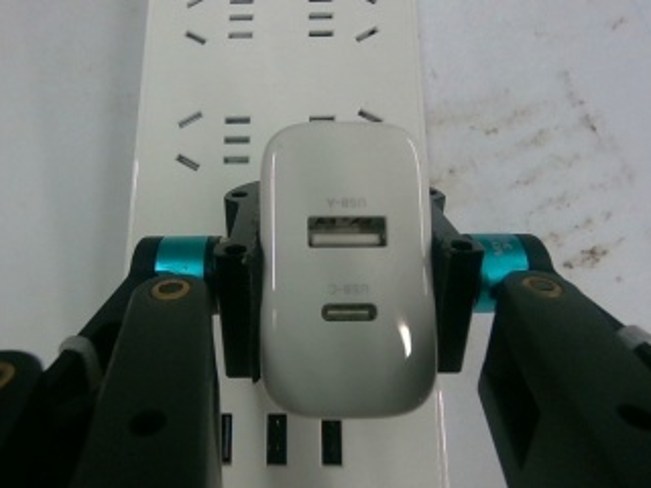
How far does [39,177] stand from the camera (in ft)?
0.51

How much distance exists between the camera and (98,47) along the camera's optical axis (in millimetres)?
166

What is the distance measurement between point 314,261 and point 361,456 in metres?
0.06

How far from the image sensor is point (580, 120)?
0.17m

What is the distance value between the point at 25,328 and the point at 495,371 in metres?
0.15

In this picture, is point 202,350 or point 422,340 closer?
point 202,350

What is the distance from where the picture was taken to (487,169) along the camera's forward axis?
162 millimetres

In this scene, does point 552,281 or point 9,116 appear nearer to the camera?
point 552,281

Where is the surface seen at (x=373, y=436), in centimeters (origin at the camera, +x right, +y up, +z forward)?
(1.2, -4.9, 11.3)

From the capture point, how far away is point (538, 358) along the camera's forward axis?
2.54 inches

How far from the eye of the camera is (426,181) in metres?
0.09

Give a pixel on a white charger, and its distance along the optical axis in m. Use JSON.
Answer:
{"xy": [348, 265], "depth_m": 0.088}

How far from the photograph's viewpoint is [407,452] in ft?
0.37

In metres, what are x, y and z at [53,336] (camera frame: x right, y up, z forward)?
(-0.092, -0.031, 0.143)

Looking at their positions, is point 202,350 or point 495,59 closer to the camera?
point 202,350

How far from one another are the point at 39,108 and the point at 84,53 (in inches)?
1.09

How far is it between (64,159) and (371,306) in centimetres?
13.3

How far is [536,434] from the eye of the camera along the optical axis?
0.06 m
